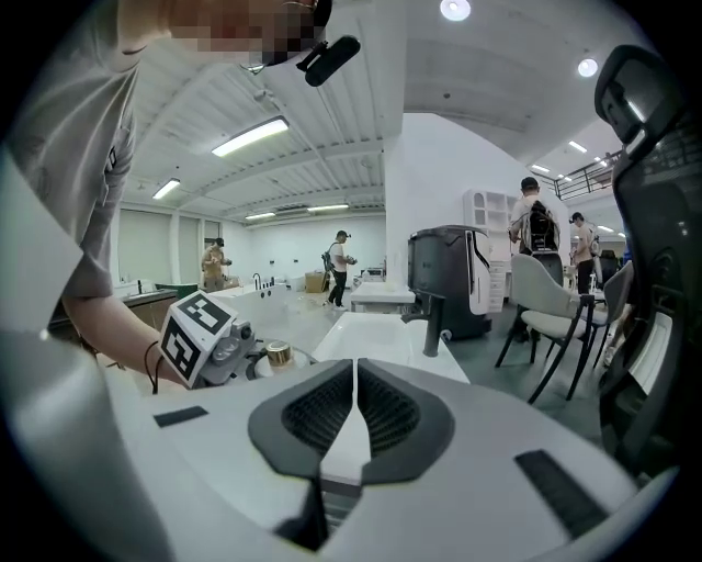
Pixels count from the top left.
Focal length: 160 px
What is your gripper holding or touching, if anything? Your gripper isn't holding anything; there is nothing between its jaws.
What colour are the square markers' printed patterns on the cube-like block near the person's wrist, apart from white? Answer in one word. Black
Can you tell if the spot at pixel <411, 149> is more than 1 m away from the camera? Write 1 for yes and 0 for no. 1
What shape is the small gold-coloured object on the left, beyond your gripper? It is roughly cylindrical.
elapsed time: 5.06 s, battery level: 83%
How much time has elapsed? 5.06 seconds
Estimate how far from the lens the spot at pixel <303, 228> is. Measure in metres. 5.0 m
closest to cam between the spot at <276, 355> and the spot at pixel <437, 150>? the spot at <276, 355>
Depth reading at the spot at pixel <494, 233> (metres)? 2.2 m
